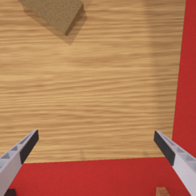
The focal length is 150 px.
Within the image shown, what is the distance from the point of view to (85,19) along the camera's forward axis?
24.0 cm

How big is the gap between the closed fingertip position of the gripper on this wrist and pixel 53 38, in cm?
18.8

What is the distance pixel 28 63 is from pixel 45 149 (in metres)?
0.173

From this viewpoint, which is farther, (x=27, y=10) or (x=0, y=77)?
(x=0, y=77)

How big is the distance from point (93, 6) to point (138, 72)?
0.434 ft

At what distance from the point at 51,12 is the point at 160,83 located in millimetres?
217

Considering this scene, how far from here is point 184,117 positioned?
1.237 meters

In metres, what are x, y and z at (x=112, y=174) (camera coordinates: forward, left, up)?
(1.346, -0.131, -0.698)

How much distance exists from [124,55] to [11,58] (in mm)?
196

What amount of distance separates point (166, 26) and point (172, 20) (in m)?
0.013

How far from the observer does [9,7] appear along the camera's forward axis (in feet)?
0.753

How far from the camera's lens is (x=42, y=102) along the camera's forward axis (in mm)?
272

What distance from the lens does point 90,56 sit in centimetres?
25.6

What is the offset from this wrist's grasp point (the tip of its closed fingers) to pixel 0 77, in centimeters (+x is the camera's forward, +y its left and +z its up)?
(12.0, 17.2, 7.0)

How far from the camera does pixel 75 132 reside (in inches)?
11.44

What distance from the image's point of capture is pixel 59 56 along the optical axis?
0.252 m

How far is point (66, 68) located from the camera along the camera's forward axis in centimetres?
25.8

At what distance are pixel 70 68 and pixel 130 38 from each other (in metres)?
0.115

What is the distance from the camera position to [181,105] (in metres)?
1.209

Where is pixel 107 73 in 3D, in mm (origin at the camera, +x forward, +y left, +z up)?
(264, -17, 44)

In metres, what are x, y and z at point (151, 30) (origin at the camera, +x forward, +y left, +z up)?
(0.250, -0.089, 0.113)
